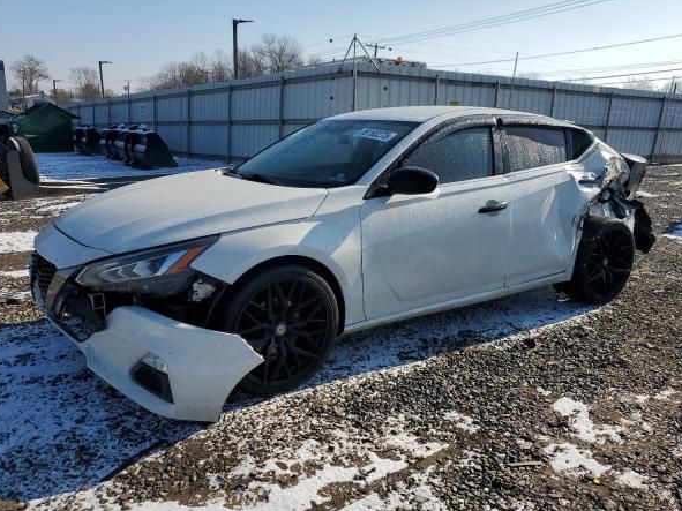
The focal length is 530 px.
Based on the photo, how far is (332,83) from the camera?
50.6ft

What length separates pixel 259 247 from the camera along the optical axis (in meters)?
2.83

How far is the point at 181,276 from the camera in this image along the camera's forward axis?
2.66 m

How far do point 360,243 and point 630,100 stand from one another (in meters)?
23.7

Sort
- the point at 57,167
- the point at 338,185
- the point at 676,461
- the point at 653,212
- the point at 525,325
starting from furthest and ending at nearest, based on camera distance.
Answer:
the point at 57,167, the point at 653,212, the point at 525,325, the point at 338,185, the point at 676,461

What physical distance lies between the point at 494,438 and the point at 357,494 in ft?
2.74

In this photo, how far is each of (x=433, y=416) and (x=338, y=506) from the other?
877 millimetres

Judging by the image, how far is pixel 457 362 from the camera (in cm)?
357

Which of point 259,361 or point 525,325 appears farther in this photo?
point 525,325

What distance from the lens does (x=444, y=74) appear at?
1657 centimetres

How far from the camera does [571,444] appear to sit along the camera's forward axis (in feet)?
8.93

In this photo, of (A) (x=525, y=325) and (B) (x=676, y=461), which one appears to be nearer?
(B) (x=676, y=461)

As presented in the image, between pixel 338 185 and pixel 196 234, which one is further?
pixel 338 185

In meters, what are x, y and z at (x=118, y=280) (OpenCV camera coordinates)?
(-1.10, 0.13, 2.62)

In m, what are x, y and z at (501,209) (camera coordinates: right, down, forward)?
(1.15, -0.33, 3.84)

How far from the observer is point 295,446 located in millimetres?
2616

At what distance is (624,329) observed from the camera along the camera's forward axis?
4267 millimetres

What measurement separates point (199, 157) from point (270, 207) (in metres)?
20.7

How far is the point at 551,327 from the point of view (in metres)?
4.28

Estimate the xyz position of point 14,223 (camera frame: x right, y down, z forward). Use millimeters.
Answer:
(-4816, -477, 7820)

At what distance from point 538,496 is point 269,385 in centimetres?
145

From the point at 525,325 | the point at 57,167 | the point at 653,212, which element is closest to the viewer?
the point at 525,325

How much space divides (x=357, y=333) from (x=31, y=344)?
2.26 meters
